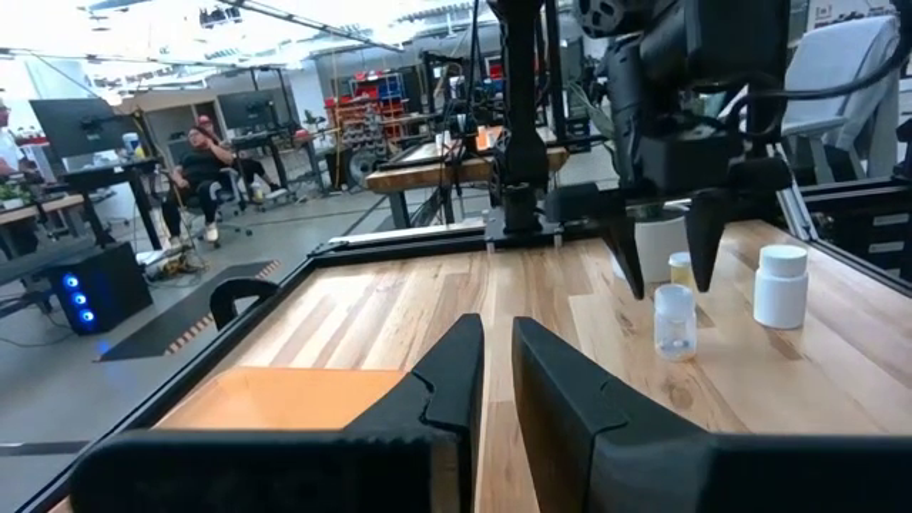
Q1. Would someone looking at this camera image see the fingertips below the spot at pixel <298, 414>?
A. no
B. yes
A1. A. no

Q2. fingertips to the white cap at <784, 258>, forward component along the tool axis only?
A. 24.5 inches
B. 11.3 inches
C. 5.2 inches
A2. B. 11.3 inches

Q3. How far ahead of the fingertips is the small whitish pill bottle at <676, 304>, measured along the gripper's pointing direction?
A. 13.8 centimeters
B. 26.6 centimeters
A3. B. 26.6 centimeters

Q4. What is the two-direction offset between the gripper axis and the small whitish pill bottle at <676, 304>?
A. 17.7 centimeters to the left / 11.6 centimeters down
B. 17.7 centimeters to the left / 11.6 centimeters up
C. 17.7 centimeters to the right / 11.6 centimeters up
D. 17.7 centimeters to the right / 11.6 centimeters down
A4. D. 17.7 centimeters to the right / 11.6 centimeters down

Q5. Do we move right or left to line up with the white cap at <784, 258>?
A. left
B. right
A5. B. right

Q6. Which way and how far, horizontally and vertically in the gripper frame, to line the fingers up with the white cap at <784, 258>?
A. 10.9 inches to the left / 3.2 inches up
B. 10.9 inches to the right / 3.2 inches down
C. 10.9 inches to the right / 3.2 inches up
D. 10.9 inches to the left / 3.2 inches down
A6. B. 10.9 inches to the right / 3.2 inches down

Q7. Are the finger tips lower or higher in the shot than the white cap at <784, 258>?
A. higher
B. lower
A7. B. lower

